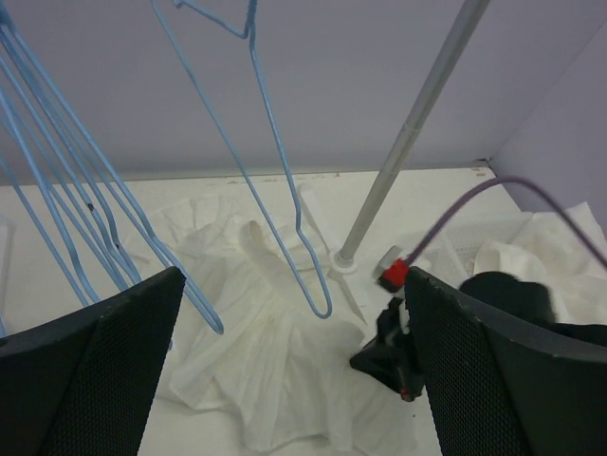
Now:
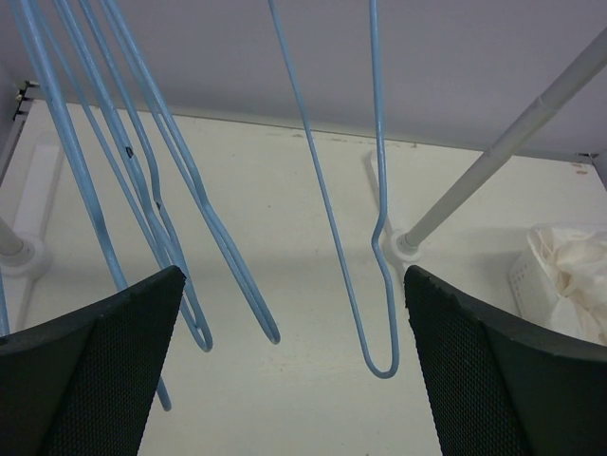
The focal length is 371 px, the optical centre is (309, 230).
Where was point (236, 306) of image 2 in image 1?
[199, 340]
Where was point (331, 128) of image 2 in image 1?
[261, 171]
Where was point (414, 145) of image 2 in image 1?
[337, 174]
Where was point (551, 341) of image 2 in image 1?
on the gripper
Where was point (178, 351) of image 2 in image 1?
hidden
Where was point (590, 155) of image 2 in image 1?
[486, 159]
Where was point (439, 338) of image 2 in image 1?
on the gripper
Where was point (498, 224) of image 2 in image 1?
[419, 229]
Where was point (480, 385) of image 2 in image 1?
on the gripper
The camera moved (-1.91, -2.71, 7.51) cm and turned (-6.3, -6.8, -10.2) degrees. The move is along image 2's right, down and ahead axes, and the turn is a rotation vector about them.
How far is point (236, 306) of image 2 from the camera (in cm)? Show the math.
In image 1: (199, 340)
Lens distortion: small
Without the rotation = (199, 340) rotated by (6.3, 6.8, 10.2) degrees = (234, 278)
Disparity in y = 278 - 306 = -28 px
Pixels from centre = 278 - 230 = 48 px
Depth = (focal length × move down - pixels from centre × move ahead) / disparity = (371 × (-2.71) - 48 × 7.51) / (-28) = (-1005.41 - 360.48) / (-28) = -1365.89 / (-28) = 48.8 cm
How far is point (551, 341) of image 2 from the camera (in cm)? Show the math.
In image 1: it moves with the camera, so can't triangulate
Estimated depth ≈ 7.6 cm
